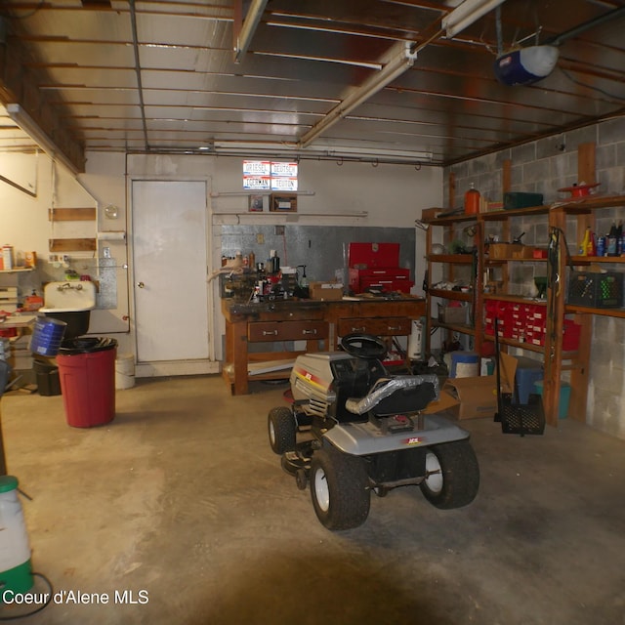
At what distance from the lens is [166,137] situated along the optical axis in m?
5.02

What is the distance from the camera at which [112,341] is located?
4164 mm

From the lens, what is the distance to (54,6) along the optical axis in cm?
242

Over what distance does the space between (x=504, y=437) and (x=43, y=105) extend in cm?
440

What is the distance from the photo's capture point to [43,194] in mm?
5395

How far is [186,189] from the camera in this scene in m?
5.75

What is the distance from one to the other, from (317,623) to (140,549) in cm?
100

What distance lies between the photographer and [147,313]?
5.76 m

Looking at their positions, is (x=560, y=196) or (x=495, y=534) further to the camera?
(x=560, y=196)

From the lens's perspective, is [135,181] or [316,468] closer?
[316,468]

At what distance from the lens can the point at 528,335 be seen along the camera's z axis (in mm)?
4480

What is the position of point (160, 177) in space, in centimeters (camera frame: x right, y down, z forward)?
(-174, -155, 561)

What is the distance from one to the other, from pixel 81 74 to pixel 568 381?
15.3ft

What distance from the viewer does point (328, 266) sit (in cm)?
608

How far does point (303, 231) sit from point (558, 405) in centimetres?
337

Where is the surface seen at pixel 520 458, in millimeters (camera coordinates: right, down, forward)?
(1480, 1037, 3473)

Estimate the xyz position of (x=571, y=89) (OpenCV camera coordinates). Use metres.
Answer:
(1.87, -1.61, 3.53)

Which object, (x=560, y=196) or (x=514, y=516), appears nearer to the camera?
(x=514, y=516)

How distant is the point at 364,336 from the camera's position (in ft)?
10.4

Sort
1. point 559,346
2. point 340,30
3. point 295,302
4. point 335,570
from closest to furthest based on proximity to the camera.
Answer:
point 335,570 → point 340,30 → point 559,346 → point 295,302

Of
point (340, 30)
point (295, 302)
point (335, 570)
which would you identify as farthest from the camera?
point (295, 302)

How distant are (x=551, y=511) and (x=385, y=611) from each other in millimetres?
1319

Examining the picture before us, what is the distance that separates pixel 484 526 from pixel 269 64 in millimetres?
2999
